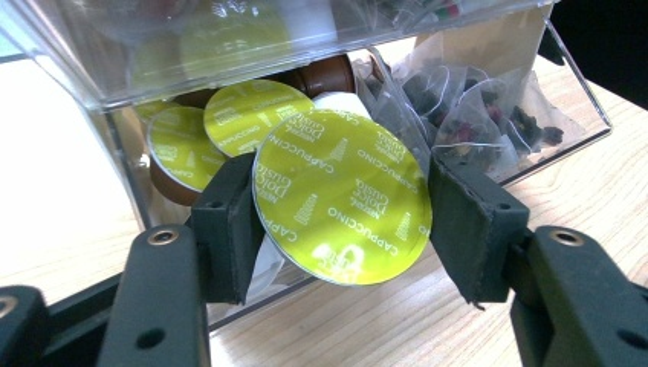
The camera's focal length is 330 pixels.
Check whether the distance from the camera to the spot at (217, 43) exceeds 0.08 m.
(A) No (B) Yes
B

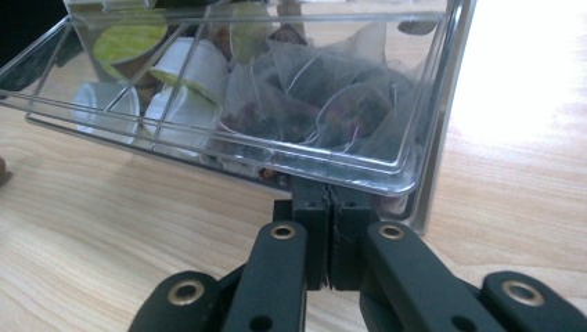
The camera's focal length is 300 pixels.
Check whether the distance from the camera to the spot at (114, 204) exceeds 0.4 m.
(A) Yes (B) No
B

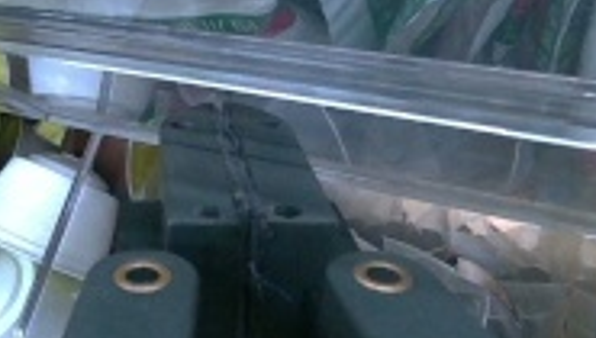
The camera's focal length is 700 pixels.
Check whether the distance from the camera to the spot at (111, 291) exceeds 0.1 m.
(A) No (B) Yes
A

